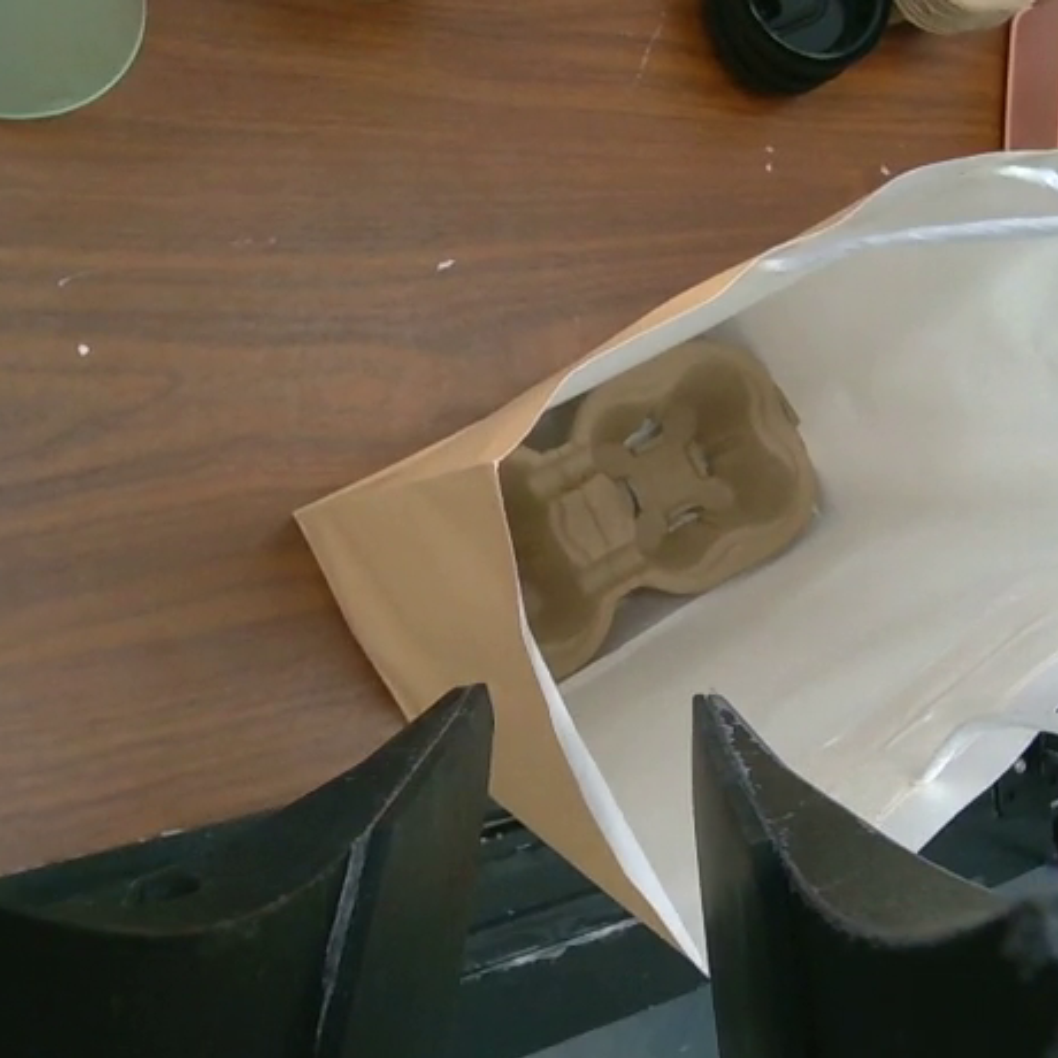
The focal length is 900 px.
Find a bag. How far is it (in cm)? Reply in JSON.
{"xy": [1015, 355], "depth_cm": 29.8}
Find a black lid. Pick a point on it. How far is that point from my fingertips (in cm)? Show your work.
Where the fingertips would meet: pixel (588, 707), depth ≈ 14.8 cm
Black lid: pixel (785, 47), depth ≈ 43.4 cm
Ahead = object depth - fingertip depth = 43.4 - 14.8 = 28.6 cm
Right of the fingertips ≈ 8.0 cm
Down from the fingertips ≈ -27.5 cm
Distance = √(ahead² + right² + down²) = √(28.6² + 8.0² + (-27.5)²) = 40.5 cm
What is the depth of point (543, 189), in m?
0.43
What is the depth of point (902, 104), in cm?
52.9
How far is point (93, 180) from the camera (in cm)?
34.3
